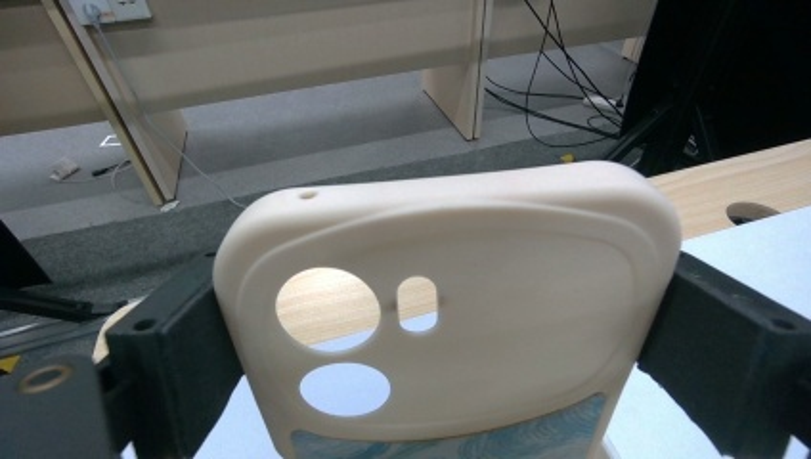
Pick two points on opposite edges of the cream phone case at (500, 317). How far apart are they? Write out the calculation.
Actual size ≈ 8.3 cm
Edge pixels: (233, 341), (658, 303)
Size in pixels = √((658 − 233)² + (341 − 303)²) = 427 px
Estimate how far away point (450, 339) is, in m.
0.08
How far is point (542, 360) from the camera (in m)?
0.08
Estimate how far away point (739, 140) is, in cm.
116.9
